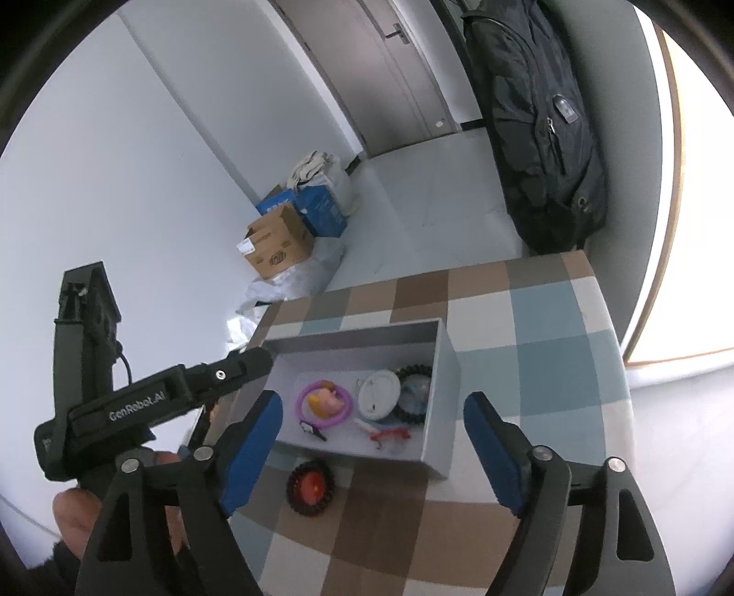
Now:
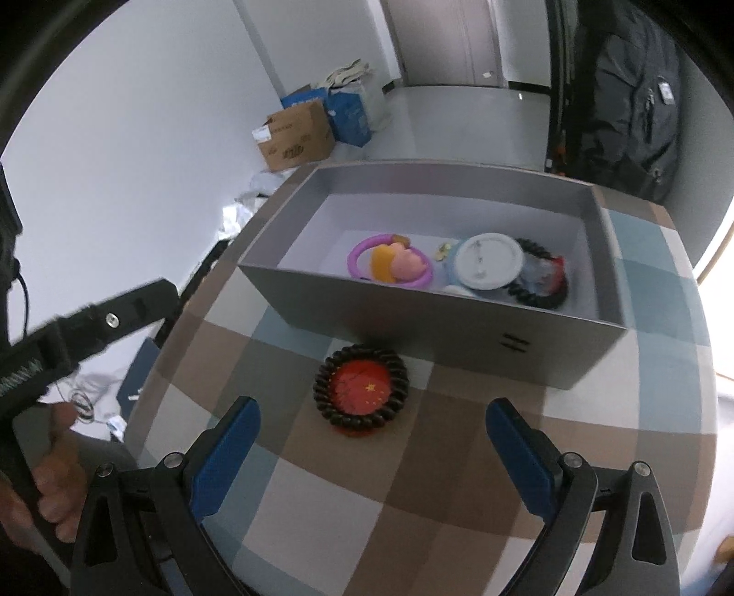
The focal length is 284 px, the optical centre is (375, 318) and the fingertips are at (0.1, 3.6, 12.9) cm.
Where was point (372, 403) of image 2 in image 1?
[317, 497]
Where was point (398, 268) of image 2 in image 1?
[325, 409]
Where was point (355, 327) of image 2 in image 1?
[306, 451]
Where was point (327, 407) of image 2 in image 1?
[293, 501]
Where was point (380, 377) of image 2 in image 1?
[320, 481]
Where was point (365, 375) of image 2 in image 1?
[313, 480]
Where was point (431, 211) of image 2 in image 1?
[344, 358]
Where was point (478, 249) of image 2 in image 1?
[371, 387]
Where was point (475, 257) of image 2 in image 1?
[369, 395]
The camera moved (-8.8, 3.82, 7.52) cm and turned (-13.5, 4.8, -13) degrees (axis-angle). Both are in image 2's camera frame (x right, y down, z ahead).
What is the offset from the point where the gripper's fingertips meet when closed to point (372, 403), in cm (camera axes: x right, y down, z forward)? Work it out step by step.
Match in image 1: (317, 497)
Lens distortion: too large to triangulate
Estimated depth ≈ 13.7 cm
Right of the camera = (x - centre x) × depth / focal length = (372 - 375) × 13.7 / 284 = -0.1 cm
Down from the camera = (y - centre y) × depth / focal length = (403 - 318) × 13.7 / 284 = 4.1 cm
From the fingertips = (right, down, depth) - fingertips = (-0.1, 4.1, 13.7) - (0.1, 3.6, 12.9) = (-0.2, 0.5, 0.8) cm
Between the fingers? maybe
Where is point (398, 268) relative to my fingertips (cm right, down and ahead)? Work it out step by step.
Match in image 1: (325, 409)
Lens distortion: small
Without the rotation = (325, 409) rotated by (13.5, -4.8, 13) degrees = (291, 325)
Parallax in x = 291 - 398 = -107 px
Pixels from centre = 291 - 375 = -84 px
Depth = (focal length × move right - pixels from centre × move ahead) / parallax = (284 × (-8.8) - (-84) × 7.52) / (-107) = (-2499.2 - (-631.68)) / (-107) = -1867.52 / (-107) = 17.5 cm
Right of the camera = (x - centre x) × depth / focal length = (398 - 375) × 17.5 / 284 = 1.4 cm
Down from the camera = (y - centre y) × depth / focal length = (268 - 318) × 17.5 / 284 = -3.1 cm
From the fingertips = (right, down, depth) - fingertips = (1.4, -3.1, 17.5) - (0.1, 3.6, 12.9) = (1.3, -6.7, 4.6) cm
Between the fingers? no
